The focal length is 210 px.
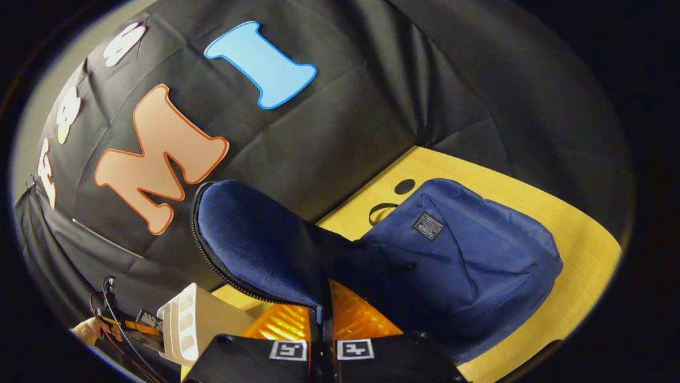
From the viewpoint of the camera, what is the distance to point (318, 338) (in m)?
0.069

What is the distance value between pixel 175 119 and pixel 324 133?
15.86 inches

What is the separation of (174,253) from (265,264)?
699mm

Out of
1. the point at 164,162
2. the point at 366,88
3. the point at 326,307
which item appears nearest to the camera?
the point at 326,307

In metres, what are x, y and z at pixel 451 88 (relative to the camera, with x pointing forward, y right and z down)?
(0.578, 0.403, -0.412)

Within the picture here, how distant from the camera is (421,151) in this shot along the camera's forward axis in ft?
2.021

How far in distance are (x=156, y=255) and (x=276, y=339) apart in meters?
0.771

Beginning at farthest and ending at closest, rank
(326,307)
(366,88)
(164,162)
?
(366,88), (164,162), (326,307)

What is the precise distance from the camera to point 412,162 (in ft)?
1.960

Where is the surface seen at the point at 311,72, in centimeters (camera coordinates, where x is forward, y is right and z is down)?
(45.9, -6.6, -35.2)

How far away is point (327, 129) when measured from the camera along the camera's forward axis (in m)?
0.526

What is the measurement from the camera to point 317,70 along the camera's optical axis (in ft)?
1.509

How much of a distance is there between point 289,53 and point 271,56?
1.91 inches

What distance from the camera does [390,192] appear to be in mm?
549

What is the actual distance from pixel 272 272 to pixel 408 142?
2.068ft

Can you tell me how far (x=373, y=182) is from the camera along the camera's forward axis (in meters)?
0.627

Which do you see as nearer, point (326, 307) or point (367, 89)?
point (326, 307)

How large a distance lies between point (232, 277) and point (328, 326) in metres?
0.053

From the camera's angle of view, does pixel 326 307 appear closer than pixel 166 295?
Yes

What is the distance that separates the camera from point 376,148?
0.592 m

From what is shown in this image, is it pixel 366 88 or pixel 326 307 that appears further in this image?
pixel 366 88

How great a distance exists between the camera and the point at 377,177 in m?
0.636

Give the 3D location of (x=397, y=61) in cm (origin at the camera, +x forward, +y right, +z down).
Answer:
(51.2, 18.8, -45.5)
